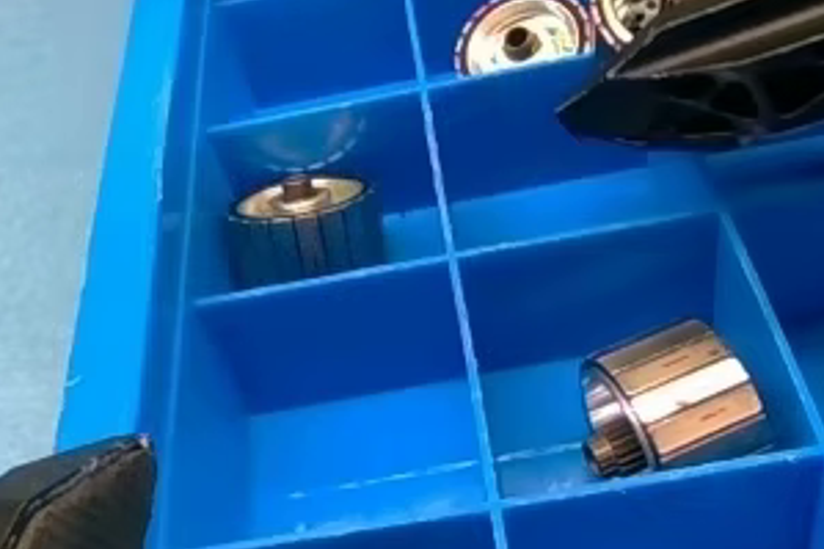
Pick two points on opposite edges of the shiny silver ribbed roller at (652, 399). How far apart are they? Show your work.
Actual span ≈ 2.8 cm
Endpoints: (587, 414), (752, 378)
Span in pixels = sqrt((752 - 587)^2 + (414 - 378)^2) = 169 px
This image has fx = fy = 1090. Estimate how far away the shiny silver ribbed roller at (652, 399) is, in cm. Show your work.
Depth = focal length * actual span / span in pixels = 1090 * 2.8 / 169 = 18.1 cm
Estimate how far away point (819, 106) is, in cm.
18.8
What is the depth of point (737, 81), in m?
0.187
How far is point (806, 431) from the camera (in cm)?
17.0
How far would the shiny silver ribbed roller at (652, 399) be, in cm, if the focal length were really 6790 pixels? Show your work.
Depth = focal length * actual span / span in pixels = 6790 * 2.8 / 169 = 112.5 cm
